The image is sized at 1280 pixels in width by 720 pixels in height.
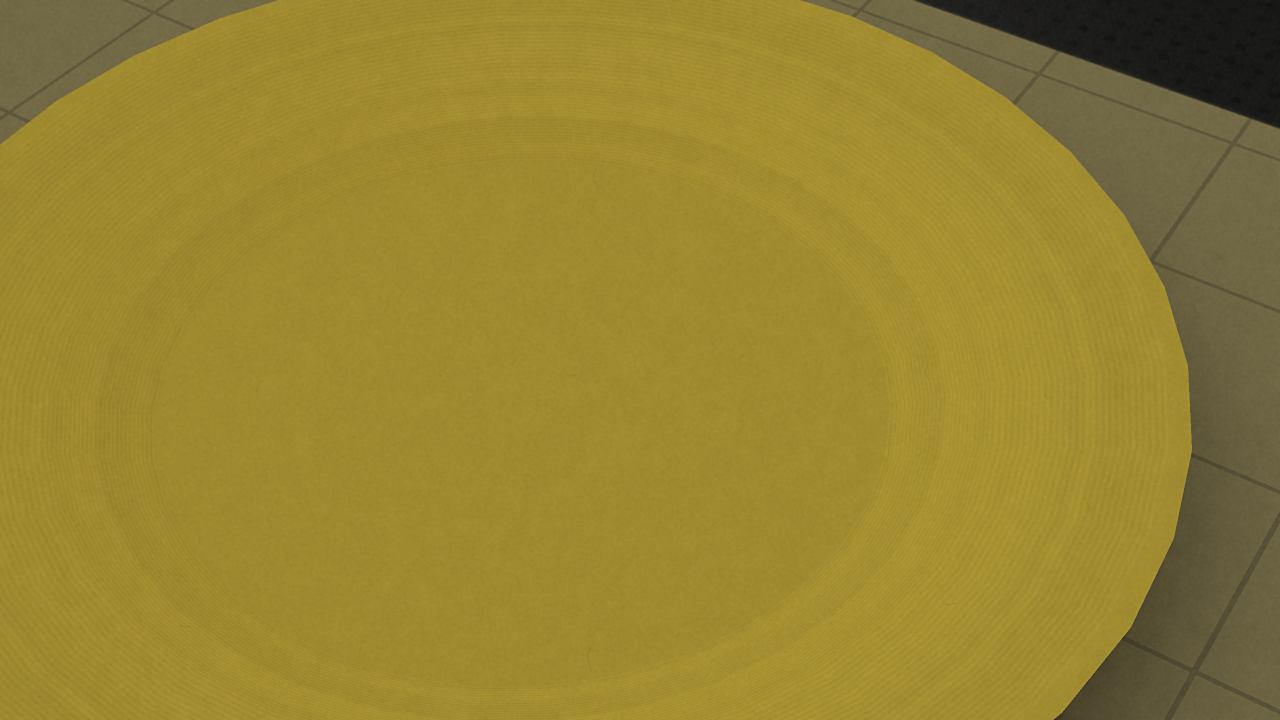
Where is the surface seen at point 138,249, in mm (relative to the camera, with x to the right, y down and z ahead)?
(-79, -17, 307)

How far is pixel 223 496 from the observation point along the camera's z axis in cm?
27.7

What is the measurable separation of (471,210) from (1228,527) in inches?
5.11

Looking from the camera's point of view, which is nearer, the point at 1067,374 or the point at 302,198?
the point at 1067,374

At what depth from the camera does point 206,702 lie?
244mm

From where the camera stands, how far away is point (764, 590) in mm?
265

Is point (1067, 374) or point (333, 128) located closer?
point (1067, 374)

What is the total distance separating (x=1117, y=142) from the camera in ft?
1.12

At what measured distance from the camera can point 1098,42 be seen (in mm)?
1764

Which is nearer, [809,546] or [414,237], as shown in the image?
[809,546]

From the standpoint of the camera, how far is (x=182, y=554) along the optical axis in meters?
0.27

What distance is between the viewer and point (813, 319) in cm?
30.4

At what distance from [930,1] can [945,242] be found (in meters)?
1.55

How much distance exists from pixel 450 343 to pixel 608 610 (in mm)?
57

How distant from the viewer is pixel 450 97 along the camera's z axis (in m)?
0.34

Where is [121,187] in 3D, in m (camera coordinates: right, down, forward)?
(-0.084, -0.028, 0.314)

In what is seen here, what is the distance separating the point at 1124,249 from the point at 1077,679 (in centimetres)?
8.3
